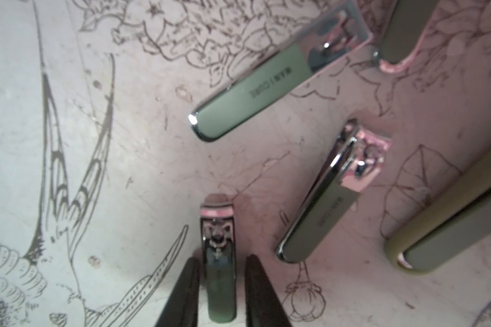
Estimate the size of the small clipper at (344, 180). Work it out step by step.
Physical size ≈ 5.2 cm
Edge pixels: (300, 261), (371, 131)
Size in pixels = sqrt((371 - 300)^2 + (261 - 131)^2) = 148 px
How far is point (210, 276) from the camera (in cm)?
9.0
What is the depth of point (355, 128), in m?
0.072
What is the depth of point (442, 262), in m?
0.086
